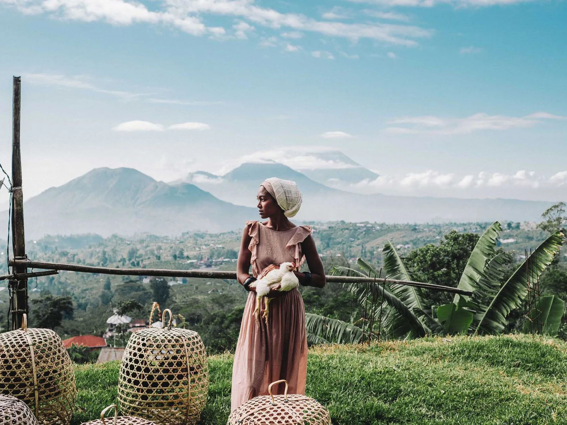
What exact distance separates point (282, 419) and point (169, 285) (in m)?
44.6

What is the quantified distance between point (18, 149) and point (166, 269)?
1.66m

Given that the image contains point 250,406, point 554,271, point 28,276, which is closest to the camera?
point 250,406

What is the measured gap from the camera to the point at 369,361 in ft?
17.1

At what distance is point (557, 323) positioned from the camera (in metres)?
7.79

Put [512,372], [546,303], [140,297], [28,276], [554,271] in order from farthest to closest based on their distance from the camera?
[140,297] > [554,271] > [546,303] > [512,372] > [28,276]

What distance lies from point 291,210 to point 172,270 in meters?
1.98

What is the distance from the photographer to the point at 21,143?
4.39 m

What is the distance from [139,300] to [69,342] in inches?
720

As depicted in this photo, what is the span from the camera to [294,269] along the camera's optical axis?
10.8ft

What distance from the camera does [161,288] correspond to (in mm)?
40736

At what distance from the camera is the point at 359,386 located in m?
4.45

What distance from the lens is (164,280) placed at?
43.8m

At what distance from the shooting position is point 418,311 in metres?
8.80

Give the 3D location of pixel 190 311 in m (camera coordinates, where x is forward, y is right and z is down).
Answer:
(30.41, -5.54, 5.90)

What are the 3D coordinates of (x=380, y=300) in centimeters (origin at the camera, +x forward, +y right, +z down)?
(818, 156, 143)

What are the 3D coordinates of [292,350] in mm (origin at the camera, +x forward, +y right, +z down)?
(3421, 62, 925)

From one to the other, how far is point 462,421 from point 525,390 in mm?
1044

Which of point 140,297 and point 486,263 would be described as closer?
point 486,263

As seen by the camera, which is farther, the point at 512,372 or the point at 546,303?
the point at 546,303

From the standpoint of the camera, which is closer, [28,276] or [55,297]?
[28,276]

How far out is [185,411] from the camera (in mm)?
3449

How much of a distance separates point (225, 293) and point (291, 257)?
38185 mm
